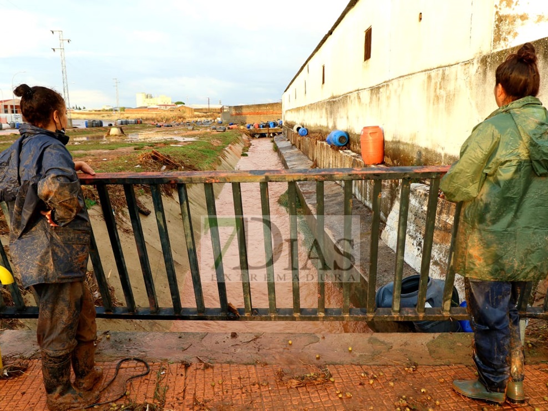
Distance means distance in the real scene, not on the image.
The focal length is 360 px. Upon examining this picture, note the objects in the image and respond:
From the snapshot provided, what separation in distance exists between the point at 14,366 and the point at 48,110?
1684mm

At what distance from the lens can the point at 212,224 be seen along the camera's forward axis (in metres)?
2.44

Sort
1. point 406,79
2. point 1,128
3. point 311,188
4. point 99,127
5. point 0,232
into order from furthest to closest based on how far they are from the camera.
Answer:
1. point 99,127
2. point 1,128
3. point 311,188
4. point 406,79
5. point 0,232

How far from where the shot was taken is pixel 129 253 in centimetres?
597

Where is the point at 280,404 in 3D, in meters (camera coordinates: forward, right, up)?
(2.06, 0.04, -1.13)

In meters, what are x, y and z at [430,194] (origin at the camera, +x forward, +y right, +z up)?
(2.24, 0.97, 0.07)

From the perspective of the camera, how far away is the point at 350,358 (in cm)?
244

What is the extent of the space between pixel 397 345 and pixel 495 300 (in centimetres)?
84

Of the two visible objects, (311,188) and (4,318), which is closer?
(4,318)

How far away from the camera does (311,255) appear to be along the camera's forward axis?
25.3 ft

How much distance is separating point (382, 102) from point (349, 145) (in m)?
3.05

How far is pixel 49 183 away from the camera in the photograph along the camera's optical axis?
174 cm

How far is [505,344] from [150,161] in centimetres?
1063

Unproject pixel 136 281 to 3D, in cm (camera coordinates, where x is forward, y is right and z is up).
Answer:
(542, -206, -114)

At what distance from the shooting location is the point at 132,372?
7.66 ft

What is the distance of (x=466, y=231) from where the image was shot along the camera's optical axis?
193cm

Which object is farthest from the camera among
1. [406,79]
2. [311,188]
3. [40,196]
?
[311,188]

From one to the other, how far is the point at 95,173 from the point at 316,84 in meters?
18.2

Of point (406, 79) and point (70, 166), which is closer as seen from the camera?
point (70, 166)

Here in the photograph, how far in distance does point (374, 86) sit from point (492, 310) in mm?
8017

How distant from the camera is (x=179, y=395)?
213cm

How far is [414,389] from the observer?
2144 mm

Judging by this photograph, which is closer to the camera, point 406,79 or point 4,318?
point 4,318
